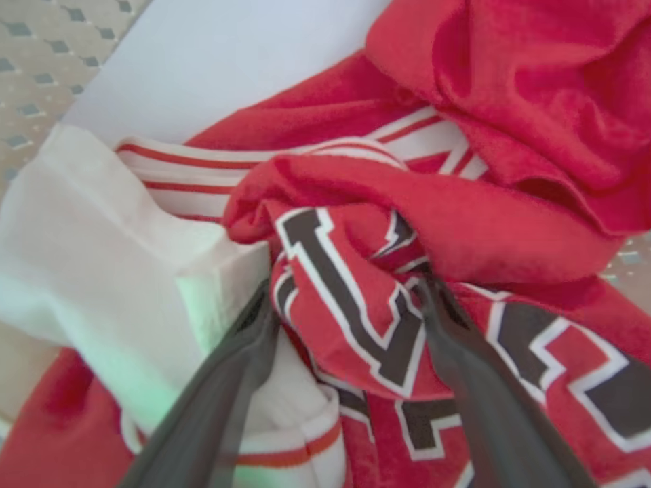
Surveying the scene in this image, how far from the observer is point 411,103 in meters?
0.124

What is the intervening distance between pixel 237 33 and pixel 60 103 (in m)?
0.074

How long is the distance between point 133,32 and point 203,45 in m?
0.027

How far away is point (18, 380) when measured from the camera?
4.34 inches

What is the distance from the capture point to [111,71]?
0.447 ft

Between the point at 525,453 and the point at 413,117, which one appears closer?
the point at 525,453

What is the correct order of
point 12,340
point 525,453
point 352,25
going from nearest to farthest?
point 525,453
point 12,340
point 352,25

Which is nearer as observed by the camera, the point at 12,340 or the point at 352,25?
the point at 12,340

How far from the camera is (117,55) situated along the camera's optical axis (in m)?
0.136

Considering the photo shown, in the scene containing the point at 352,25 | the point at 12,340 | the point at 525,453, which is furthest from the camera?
the point at 352,25

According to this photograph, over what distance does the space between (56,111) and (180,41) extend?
5.5 centimetres

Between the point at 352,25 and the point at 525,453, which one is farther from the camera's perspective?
the point at 352,25

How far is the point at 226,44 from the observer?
137 mm

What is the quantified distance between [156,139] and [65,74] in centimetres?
3.8

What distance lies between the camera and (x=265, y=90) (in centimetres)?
14.2

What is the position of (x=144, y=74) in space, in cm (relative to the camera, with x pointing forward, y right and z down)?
(13.8, -7.3, -6.8)

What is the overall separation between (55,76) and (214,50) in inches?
2.32

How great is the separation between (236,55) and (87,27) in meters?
0.053

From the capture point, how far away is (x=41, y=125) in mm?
130

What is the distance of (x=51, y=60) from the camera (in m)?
0.122

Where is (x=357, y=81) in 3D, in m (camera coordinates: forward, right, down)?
(0.127, 0.012, -0.062)

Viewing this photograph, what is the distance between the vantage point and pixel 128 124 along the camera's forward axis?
14.0 centimetres

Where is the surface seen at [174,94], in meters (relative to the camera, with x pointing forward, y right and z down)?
(0.141, -0.062, -0.061)
